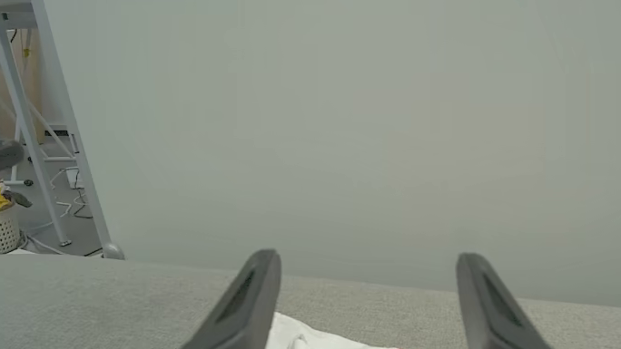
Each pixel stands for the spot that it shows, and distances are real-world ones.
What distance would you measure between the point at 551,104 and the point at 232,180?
18.60 inches

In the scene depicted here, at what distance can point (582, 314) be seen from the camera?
0.371m

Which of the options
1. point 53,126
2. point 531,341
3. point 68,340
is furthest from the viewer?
point 53,126

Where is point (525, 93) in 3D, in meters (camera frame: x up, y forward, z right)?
(0.097, 0.528, 0.259)

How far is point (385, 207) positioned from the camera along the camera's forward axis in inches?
25.27

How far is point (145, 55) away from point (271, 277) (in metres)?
0.695

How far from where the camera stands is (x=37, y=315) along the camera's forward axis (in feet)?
1.403

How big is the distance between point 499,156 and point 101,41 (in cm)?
62.5

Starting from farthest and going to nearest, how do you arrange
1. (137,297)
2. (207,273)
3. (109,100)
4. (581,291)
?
1. (109,100)
2. (581,291)
3. (207,273)
4. (137,297)

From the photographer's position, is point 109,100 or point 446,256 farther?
point 109,100

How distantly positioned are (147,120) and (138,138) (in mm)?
40

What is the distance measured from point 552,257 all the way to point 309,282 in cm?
34.6

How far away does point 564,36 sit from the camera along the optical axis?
0.496m

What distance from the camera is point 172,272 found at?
0.514 m

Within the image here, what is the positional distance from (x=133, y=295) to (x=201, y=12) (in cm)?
40.7

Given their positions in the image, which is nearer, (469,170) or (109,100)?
(469,170)

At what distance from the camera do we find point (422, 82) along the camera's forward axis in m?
0.571

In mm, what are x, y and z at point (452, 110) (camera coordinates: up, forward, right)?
(82, 566, 182)

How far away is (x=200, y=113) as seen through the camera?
718 mm

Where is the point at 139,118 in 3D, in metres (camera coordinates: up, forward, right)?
(0.089, 0.766, -0.276)

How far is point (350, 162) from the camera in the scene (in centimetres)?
64.3

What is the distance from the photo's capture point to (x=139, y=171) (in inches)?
31.66

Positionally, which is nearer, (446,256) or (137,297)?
(137,297)
